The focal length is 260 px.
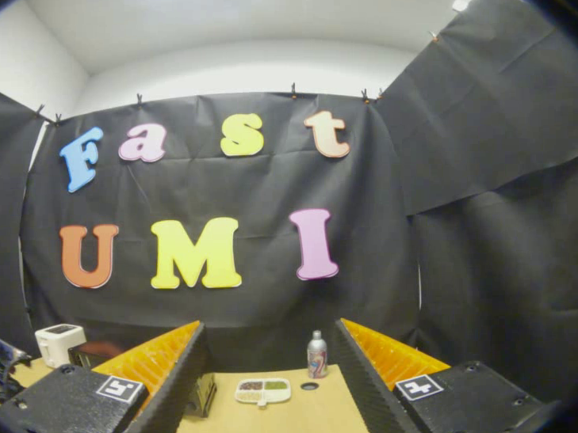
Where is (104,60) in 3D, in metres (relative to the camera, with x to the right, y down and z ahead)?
(-1.796, -1.853, 1.570)

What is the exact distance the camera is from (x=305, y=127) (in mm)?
1193

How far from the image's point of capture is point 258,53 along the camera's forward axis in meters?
1.756

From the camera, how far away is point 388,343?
0.373 feet

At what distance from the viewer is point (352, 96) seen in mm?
1343

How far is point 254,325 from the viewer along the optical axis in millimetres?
867

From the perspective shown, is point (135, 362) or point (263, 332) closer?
point (135, 362)

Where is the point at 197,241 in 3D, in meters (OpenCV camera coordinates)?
(-0.357, 0.108, 0.947)

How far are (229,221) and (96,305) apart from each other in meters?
0.689

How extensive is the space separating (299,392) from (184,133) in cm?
128.4

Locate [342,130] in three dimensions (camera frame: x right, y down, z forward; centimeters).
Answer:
(28.0, -49.6, 121.3)

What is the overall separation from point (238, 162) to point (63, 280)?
97.5cm

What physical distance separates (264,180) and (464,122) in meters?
0.860

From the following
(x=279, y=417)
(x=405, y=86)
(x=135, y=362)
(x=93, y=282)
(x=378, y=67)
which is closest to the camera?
(x=135, y=362)

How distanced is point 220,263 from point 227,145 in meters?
0.605

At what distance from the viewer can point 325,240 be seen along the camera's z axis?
3.284 ft

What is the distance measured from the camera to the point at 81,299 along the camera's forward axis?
0.716 metres

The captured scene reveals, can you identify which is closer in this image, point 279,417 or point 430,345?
point 279,417

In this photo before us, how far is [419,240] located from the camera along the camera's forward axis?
3.212 ft

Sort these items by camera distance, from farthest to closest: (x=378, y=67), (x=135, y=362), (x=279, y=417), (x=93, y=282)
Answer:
(x=378, y=67), (x=93, y=282), (x=279, y=417), (x=135, y=362)

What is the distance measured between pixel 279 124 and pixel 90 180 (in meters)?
0.958

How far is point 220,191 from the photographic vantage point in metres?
1.030

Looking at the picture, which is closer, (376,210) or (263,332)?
(263,332)
